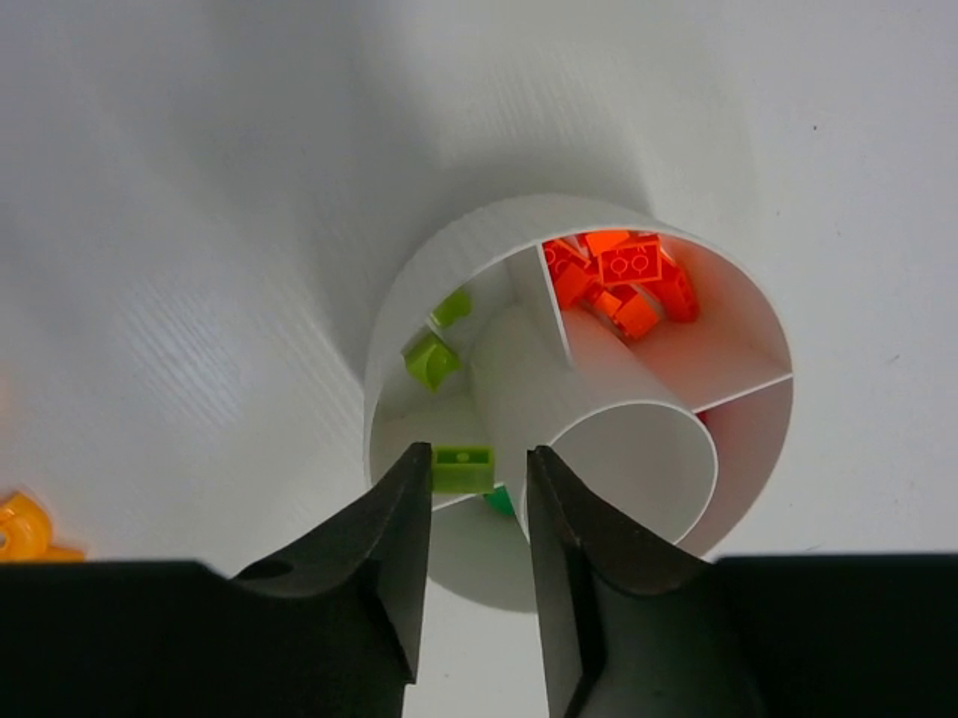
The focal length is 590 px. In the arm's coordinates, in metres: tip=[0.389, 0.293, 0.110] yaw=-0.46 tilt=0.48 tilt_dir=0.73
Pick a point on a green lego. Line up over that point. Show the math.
Green lego: at (464, 470)
Spot straight below the gripper: (478, 451)
Offset right in the picture ≈ -0.004 m
Offset up in the picture ≈ -0.002 m
Picture right, in the arm's axes = (cos(yaw), sin(yaw)) = (cos(-0.46), sin(-0.46)) = (0.896, -0.444)
Picture up, in the arm's axes = (-sin(yaw), cos(yaw)) = (0.444, 0.896)
Move = offset right × picture right + offset up × picture up = -0.004 × (0.896, -0.444) + (-0.002) × (0.444, 0.896) = (-0.004, 0.000) m
Goal = tip + move = (0.389, 0.293) + (-0.004, 0.000) = (0.385, 0.293) m
Distance to move = √((-0.004)² + 0.000²) = 0.004 m
Lined up before moving (within 0.02 m)? 0.004 < 0.02, so yes
